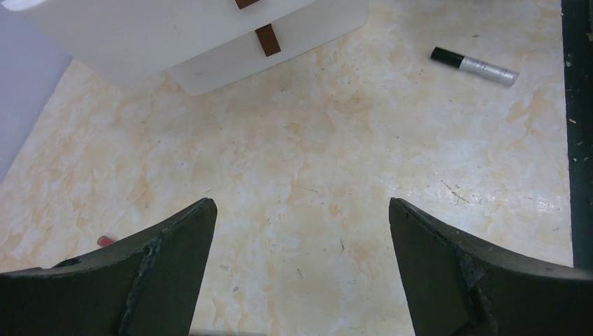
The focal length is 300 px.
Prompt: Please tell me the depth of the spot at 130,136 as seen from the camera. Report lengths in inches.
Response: ~16.5 in

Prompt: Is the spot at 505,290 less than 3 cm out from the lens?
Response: No

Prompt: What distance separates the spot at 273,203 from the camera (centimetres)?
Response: ~33.4 cm

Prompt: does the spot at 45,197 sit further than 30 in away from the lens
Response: No

